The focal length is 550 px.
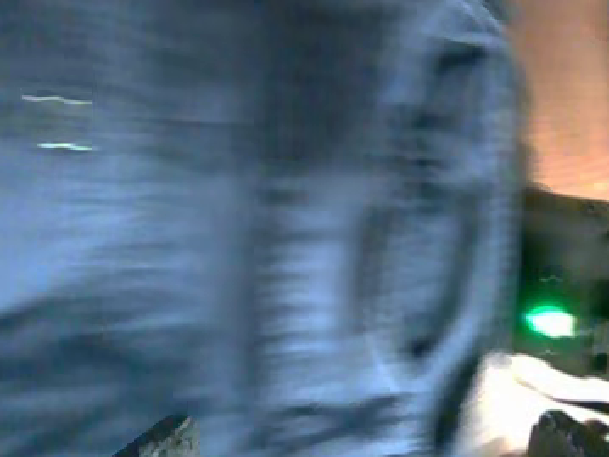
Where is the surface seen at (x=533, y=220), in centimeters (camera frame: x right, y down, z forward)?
(7.2, -0.3, 16.6)

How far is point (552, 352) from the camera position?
0.159 m

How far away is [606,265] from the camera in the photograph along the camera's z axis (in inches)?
5.66

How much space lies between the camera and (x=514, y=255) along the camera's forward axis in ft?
0.545

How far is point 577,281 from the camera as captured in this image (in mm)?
149

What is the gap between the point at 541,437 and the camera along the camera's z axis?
86 millimetres

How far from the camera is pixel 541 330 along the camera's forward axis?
0.520 ft

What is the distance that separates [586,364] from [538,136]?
24.4cm

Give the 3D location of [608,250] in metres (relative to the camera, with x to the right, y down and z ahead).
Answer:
(0.085, 0.006, 0.145)

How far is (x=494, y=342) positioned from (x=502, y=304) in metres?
0.015

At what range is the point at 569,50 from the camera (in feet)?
1.166

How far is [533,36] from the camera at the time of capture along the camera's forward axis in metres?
0.334

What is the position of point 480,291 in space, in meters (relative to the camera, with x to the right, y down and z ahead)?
(0.058, 0.021, 0.175)

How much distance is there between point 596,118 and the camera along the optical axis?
1.274 feet
